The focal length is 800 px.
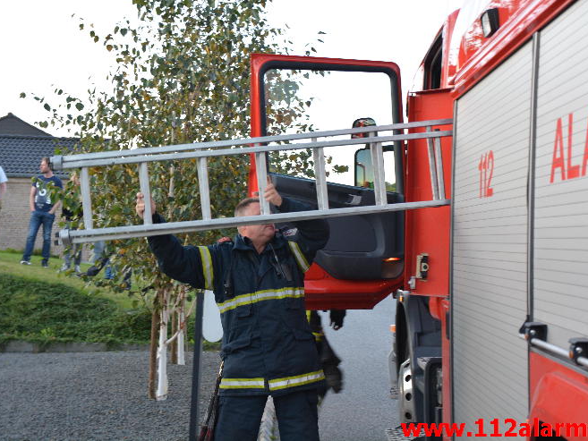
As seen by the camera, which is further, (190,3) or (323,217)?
(190,3)

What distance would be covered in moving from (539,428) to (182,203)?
16.1 feet

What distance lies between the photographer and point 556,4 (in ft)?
7.96

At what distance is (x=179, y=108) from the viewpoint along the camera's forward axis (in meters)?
6.91

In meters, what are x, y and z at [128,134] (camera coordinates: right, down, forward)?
(-1.48, -0.77, 7.10)

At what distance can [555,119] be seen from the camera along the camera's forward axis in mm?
2407

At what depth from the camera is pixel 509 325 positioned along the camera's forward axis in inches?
110

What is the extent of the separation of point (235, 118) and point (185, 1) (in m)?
1.12

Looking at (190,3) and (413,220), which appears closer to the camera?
(413,220)

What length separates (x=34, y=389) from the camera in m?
7.93

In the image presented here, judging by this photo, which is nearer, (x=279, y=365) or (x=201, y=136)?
(x=279, y=365)

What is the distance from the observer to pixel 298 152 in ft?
20.0

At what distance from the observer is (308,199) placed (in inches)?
221

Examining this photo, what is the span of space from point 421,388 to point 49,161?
2.56 meters

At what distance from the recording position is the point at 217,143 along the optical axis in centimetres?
357

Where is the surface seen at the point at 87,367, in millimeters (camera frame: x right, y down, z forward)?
(-2344, 1665, 9039)

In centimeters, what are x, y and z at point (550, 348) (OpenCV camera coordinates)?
(75, 37, 232)

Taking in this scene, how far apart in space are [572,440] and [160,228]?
208cm

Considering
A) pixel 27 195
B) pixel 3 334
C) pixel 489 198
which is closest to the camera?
pixel 489 198

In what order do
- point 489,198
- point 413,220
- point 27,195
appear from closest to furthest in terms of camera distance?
point 489,198, point 413,220, point 27,195

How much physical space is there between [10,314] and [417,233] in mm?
7856

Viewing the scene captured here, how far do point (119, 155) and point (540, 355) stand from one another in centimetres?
196

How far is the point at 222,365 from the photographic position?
4.29m
